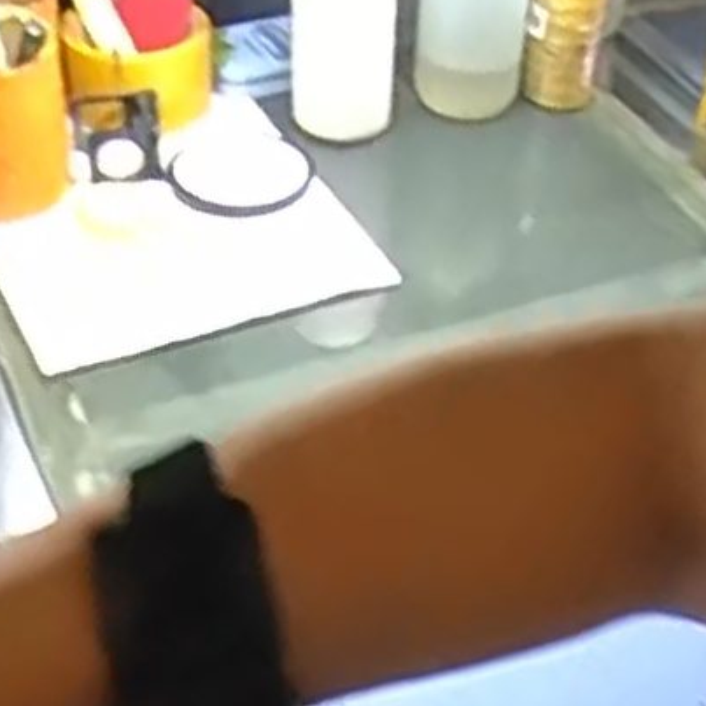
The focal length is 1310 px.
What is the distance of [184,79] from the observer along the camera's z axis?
0.875 meters

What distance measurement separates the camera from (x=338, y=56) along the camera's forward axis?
86.6cm

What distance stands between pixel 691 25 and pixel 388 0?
28.5 cm

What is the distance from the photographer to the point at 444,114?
36.05 inches

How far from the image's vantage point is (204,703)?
0.284 m

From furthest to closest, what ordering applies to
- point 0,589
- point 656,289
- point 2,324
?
point 656,289, point 2,324, point 0,589

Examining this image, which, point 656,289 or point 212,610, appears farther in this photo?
point 656,289

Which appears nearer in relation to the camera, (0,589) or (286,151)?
(0,589)

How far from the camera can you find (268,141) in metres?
0.871

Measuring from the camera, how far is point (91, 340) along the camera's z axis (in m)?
0.767

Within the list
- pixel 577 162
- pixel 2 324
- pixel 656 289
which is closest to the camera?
pixel 2 324

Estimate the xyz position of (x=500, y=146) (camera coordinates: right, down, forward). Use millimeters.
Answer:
(102, -142, 912)

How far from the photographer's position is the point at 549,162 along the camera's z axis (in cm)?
90.5

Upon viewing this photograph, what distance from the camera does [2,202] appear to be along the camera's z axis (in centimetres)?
79.0

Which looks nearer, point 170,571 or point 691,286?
point 170,571

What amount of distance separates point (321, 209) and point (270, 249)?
4.1cm

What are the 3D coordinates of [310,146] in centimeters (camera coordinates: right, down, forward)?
(-2.8, -14.0, 90.6)

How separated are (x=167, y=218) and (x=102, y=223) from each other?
0.130 ft

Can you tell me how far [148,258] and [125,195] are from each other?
4.5cm

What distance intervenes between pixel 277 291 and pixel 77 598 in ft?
1.696

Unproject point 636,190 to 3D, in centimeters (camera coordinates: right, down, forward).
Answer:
(19.0, -10.9, 87.7)

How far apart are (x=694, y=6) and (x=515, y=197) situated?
0.814ft

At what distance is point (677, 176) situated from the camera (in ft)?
2.862
